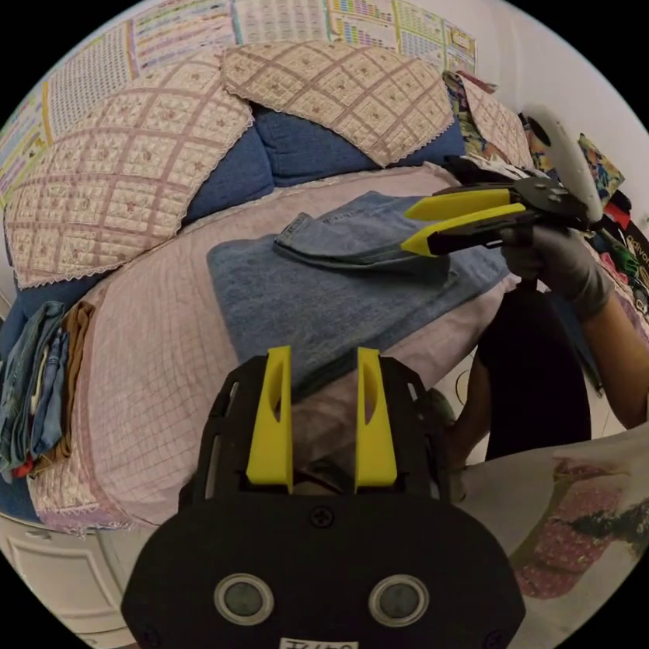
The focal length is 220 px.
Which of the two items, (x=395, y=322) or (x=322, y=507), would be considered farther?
(x=395, y=322)

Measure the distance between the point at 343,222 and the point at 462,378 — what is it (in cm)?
104.1

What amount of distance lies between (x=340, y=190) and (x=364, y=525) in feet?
2.999

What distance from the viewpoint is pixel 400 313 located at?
36.2 centimetres

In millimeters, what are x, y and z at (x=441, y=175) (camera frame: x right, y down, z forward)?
(555, -734, 838)

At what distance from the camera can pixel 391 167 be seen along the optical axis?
3.059 ft

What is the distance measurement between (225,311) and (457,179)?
1.120 meters

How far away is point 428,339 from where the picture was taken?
1.252 ft

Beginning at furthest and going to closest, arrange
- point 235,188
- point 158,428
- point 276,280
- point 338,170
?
point 338,170 > point 235,188 > point 276,280 > point 158,428

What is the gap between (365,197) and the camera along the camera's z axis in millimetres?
630

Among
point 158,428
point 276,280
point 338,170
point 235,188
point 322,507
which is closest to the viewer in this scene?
point 322,507

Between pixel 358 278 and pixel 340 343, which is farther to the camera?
pixel 358 278

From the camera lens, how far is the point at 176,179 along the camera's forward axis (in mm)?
567

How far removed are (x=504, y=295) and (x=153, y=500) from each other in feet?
3.010

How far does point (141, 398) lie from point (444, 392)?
122.0 cm

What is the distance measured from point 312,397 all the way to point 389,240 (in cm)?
39.5

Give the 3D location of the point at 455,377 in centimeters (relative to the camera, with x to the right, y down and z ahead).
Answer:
(72.8, 27.5, 105.8)

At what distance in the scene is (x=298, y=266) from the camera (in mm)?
454

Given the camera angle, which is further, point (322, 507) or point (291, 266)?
point (291, 266)

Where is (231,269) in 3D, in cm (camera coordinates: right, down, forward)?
(-19.8, -12.1, 44.0)

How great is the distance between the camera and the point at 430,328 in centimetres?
38.4

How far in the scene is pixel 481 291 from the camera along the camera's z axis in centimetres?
41.9

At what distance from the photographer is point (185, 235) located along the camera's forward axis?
2.165ft
